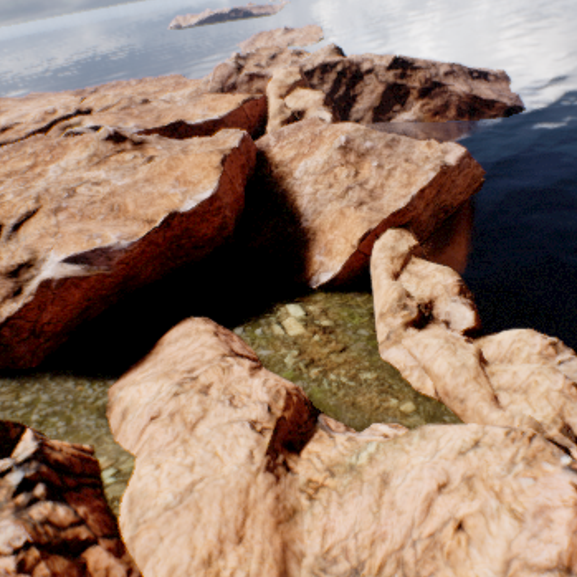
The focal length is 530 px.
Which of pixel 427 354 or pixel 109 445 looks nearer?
pixel 109 445

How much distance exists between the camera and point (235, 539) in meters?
23.0

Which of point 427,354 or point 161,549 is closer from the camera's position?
point 161,549

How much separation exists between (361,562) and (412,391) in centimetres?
1461

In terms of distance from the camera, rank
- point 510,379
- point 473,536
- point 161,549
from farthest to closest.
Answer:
1. point 510,379
2. point 161,549
3. point 473,536

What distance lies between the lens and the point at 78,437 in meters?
30.9

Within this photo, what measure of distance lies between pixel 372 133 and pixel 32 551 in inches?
2029

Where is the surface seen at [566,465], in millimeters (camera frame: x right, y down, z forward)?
(11138, 6959, 21146)

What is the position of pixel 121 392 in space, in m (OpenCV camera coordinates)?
(-9.78, 6.00, 32.85)

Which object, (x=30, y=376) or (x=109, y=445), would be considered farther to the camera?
(x=30, y=376)

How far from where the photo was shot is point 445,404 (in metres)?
33.9

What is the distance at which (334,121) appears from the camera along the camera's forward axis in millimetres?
75729

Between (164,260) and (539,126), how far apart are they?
59.3 meters

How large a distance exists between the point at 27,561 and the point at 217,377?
12962mm

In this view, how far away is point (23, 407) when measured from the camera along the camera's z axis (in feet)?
108

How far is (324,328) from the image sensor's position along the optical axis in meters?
41.4

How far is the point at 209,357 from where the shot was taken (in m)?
33.0

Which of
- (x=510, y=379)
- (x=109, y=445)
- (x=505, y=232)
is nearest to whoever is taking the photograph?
(x=109, y=445)

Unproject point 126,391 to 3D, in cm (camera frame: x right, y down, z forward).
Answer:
(-938, 584, 3246)

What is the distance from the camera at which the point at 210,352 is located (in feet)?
110

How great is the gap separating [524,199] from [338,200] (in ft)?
71.7

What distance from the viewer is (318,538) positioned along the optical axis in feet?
77.7

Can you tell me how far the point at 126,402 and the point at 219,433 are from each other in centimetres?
720
